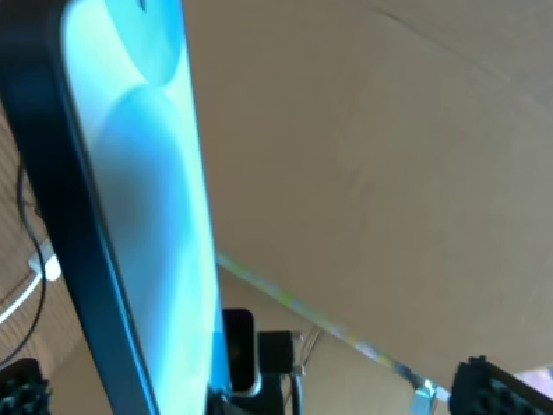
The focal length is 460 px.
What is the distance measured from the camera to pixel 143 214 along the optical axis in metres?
0.071

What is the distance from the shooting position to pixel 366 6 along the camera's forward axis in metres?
0.477

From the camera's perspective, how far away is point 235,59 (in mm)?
599

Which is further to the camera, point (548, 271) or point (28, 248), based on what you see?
point (548, 271)

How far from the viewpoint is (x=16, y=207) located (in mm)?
463

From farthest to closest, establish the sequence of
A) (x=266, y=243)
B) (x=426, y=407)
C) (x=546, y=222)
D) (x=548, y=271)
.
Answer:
1. (x=426, y=407)
2. (x=266, y=243)
3. (x=548, y=271)
4. (x=546, y=222)

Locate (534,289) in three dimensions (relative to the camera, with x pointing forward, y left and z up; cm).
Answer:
(65.2, -35.7, -11.5)

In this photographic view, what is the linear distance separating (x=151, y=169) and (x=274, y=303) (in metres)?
1.030

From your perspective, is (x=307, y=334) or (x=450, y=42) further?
(x=307, y=334)

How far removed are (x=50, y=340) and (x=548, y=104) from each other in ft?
2.592

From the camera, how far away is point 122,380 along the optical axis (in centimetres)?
7.1

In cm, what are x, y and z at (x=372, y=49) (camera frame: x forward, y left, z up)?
(50.7, -10.3, 17.1)

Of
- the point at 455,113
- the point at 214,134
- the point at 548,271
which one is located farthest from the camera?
the point at 214,134

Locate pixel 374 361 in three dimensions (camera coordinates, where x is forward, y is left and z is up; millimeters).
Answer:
(1075, -230, -363)

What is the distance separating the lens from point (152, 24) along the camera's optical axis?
0.079 m

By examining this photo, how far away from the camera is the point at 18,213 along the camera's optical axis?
47.2 centimetres

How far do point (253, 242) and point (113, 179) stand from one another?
2.834 ft

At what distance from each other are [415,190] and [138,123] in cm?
59.0

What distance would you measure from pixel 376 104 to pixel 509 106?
14.0cm

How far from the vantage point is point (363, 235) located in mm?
741

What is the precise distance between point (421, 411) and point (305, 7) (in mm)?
921

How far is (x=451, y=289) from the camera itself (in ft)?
2.412

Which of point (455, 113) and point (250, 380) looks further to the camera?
point (455, 113)
